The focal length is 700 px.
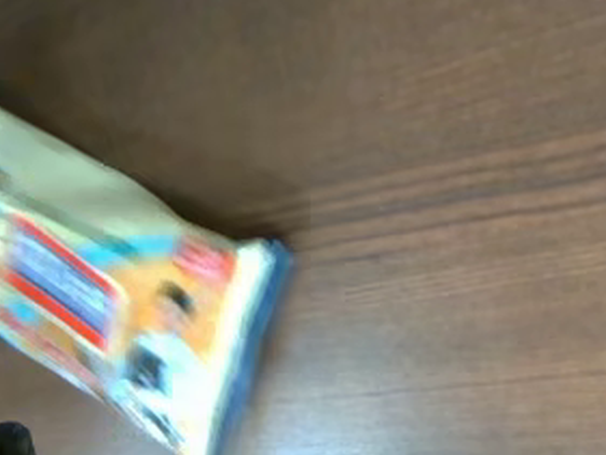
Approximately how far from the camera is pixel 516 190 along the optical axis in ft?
0.922

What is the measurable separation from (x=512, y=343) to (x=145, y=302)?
0.194 meters

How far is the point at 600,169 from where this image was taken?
262 millimetres

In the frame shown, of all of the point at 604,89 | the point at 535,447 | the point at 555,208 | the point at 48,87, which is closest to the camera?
the point at 604,89

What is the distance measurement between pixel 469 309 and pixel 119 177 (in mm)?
204

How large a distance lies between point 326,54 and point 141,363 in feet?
0.654

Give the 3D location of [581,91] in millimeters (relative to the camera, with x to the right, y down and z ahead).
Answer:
(107, -52, 258)

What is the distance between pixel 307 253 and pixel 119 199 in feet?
0.379

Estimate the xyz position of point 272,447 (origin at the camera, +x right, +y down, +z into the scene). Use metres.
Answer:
(-0.015, 0.120, 0.388)

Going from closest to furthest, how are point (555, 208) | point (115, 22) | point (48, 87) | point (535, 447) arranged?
point (555, 208)
point (535, 447)
point (115, 22)
point (48, 87)

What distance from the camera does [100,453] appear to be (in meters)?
0.465

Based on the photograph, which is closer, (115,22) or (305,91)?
(305,91)

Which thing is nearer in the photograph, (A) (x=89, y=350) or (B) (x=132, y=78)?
(B) (x=132, y=78)

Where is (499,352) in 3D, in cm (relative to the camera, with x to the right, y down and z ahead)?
(8.7, 5.5, 30.4)

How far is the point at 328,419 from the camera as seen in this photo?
362 mm

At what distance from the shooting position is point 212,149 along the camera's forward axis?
35.7 centimetres

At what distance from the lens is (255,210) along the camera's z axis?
35.2 cm

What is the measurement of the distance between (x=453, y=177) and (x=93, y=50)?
0.207 metres

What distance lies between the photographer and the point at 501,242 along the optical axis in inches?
11.42

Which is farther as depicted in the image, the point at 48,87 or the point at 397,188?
the point at 48,87

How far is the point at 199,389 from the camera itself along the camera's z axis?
0.387 m

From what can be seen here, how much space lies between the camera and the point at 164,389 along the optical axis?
394 millimetres

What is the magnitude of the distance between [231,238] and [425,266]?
0.106 m
